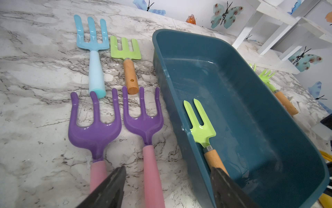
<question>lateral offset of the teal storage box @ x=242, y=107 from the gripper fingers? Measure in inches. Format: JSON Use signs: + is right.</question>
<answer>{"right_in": 7.7}</answer>
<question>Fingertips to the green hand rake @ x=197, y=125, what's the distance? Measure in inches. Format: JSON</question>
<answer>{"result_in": 5.8}</answer>
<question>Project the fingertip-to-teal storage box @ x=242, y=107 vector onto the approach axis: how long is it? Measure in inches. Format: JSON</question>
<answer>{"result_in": 8.1}</answer>
